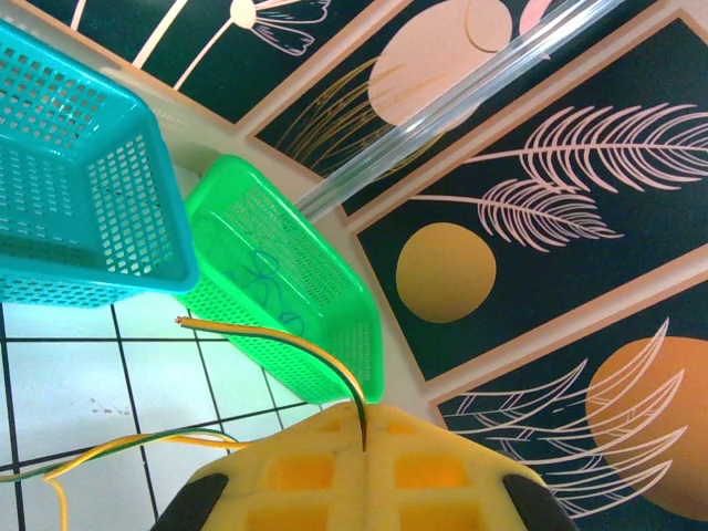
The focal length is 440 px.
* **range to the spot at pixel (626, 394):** 61.0 cm.
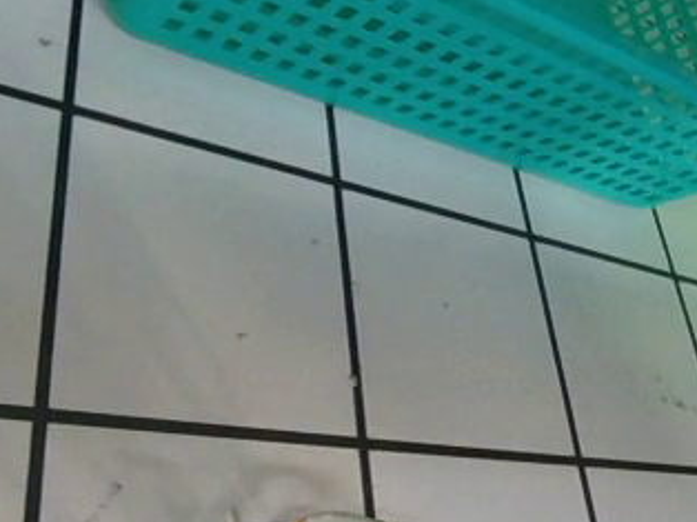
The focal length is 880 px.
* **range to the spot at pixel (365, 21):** 28.5 cm.
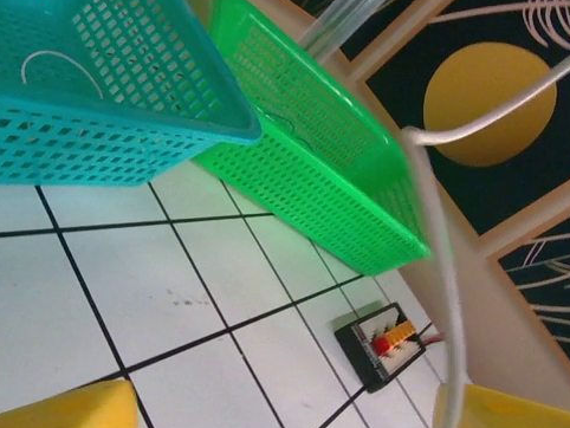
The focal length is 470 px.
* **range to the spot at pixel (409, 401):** 48.5 cm.
